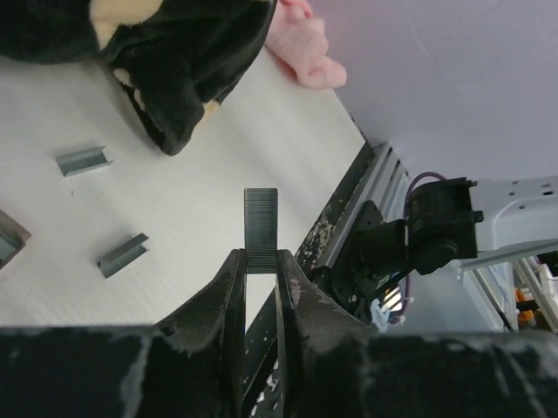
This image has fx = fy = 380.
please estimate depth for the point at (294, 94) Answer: 52.8 cm
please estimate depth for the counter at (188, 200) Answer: 32.4 cm
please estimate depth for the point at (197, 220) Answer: 32.3 cm
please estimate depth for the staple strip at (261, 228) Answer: 14.2 cm
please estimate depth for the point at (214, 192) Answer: 35.0 cm
